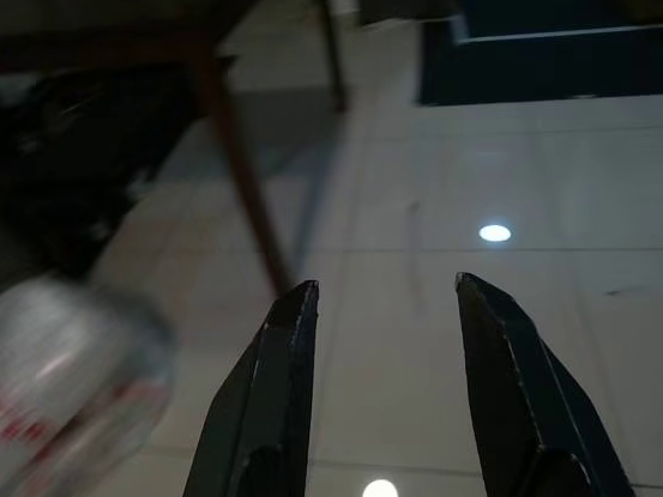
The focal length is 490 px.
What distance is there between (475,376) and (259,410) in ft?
0.14

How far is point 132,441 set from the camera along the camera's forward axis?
0.98 meters

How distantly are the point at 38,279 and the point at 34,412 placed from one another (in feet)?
0.81

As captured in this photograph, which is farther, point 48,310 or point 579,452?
point 48,310

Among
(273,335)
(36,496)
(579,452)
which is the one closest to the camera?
(579,452)

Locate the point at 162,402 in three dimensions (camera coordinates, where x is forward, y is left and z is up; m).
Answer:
(1.038, 0.349, -0.319)

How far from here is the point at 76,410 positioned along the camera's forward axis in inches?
36.45

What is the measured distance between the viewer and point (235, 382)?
0.08 m

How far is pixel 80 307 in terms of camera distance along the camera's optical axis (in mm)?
945

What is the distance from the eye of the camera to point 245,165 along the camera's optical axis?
859mm

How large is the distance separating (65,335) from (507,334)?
3.219 feet

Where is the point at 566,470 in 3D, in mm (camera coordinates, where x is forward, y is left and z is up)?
(68, -33, -31)

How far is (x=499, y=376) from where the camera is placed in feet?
0.28

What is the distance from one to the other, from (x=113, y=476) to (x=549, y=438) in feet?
3.47

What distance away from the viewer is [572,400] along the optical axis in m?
0.07

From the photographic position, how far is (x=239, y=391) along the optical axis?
80 millimetres

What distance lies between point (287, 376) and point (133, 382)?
1055 mm

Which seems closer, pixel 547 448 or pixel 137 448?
pixel 547 448

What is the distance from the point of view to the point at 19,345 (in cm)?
89.0

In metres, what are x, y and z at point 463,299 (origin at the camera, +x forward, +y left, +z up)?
(0.109, -0.029, -0.011)

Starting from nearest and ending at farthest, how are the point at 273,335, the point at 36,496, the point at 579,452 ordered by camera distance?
the point at 579,452, the point at 273,335, the point at 36,496

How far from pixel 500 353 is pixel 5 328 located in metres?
1.03
